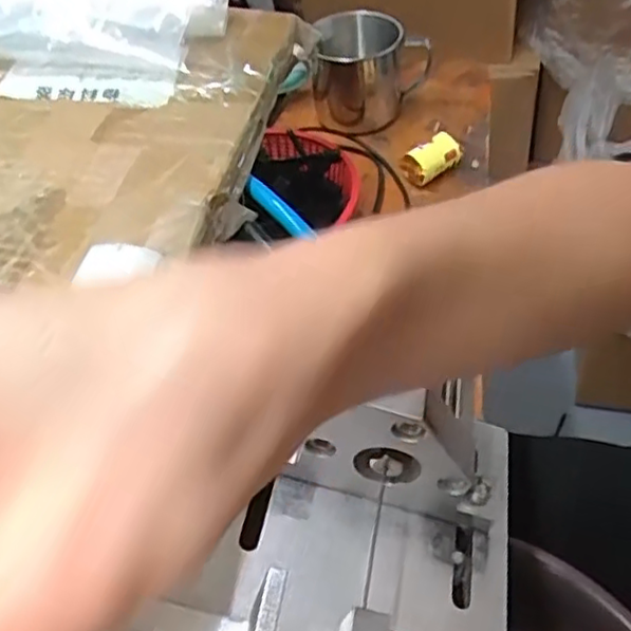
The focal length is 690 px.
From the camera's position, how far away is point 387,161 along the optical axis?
51.7 centimetres

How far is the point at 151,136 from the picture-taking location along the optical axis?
30.2 cm

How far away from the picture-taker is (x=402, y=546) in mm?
291

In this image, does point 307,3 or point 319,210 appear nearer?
point 319,210

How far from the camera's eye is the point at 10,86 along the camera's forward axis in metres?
0.332

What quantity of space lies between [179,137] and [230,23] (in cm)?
10.5

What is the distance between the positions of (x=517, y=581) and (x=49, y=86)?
437 mm

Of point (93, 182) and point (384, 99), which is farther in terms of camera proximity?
point (384, 99)

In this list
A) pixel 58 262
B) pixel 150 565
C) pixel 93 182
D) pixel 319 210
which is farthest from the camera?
pixel 319 210

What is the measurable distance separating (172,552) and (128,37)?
295 millimetres

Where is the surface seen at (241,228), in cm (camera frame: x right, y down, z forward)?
(-2.9, -3.5, 27.6)

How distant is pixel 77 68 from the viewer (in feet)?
1.101

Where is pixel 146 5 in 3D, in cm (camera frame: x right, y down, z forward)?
(-8.2, -15.0, 33.6)

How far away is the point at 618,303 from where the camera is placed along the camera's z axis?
0.246 meters

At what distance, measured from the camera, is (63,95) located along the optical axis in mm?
330

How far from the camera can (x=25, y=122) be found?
0.315 m

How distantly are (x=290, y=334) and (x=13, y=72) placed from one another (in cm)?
28.9

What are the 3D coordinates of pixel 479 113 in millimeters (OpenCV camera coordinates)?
(134, -166, 560)

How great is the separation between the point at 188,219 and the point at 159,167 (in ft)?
0.129

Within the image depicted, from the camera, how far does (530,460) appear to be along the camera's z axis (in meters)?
0.525

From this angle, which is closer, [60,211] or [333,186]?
[60,211]

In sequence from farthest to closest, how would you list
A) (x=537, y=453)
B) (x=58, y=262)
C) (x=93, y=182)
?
(x=537, y=453), (x=93, y=182), (x=58, y=262)

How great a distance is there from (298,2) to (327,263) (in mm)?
1618
